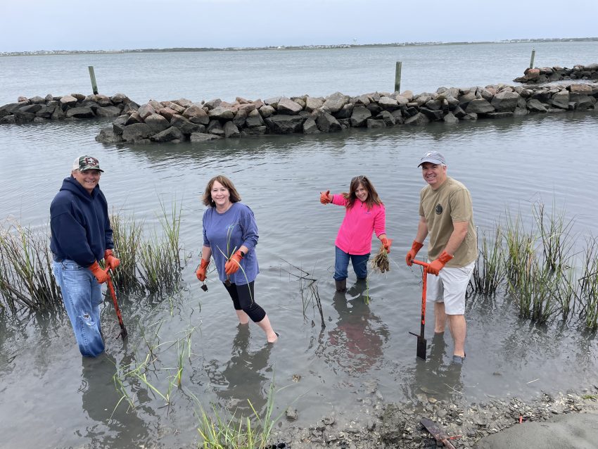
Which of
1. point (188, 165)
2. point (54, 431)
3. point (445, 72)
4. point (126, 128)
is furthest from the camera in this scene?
point (445, 72)

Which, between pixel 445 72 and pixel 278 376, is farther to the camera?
pixel 445 72

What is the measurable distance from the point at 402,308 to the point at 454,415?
205 centimetres

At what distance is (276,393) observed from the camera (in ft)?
14.7

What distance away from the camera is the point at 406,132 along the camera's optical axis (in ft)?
59.1

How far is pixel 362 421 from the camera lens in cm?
403

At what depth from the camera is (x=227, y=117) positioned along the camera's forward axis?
18297 mm

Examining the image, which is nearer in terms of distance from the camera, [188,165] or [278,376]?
[278,376]

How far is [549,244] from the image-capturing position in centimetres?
626

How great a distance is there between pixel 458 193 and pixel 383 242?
5.49 feet

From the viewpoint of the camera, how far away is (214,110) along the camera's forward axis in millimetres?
18391

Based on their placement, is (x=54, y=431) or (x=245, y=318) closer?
(x=54, y=431)

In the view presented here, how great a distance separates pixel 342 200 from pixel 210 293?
2402 millimetres

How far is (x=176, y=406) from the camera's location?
14.2ft

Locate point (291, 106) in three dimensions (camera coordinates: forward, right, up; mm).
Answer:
(18516, -311, 4958)

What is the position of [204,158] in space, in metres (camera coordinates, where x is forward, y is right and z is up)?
(14.96, -3.22, 2.24)

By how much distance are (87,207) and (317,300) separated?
2856 millimetres

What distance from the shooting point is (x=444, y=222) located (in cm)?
438

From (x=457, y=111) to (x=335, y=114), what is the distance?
5.79 m

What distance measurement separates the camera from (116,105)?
26.4 meters

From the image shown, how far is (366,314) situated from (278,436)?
2.37 meters

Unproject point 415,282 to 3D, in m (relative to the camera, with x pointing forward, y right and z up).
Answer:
(6.65, 1.76, -0.88)

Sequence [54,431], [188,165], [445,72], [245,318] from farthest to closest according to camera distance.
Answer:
[445,72], [188,165], [245,318], [54,431]
